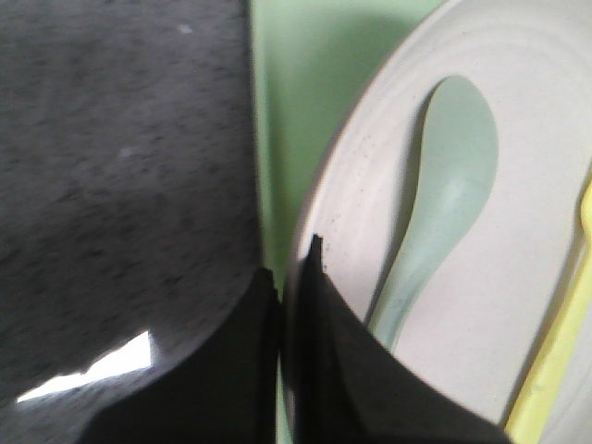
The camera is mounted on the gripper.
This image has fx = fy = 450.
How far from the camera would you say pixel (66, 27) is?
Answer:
176 mm or so.
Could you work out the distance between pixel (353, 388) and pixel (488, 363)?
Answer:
Somewhere around 158 mm.
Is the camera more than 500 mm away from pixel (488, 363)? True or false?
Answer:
false
